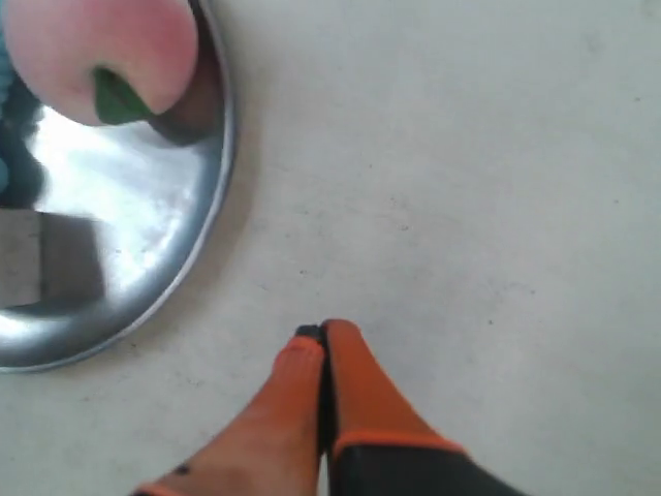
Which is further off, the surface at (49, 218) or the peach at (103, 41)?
The surface at (49, 218)
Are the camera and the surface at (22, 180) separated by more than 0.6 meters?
No
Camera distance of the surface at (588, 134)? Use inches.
Approx. 9.0 inches
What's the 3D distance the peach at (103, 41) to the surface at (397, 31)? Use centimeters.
Approx. 12.9 centimeters
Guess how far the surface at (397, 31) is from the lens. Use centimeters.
Approx. 24.2 centimeters
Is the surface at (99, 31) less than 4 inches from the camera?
No
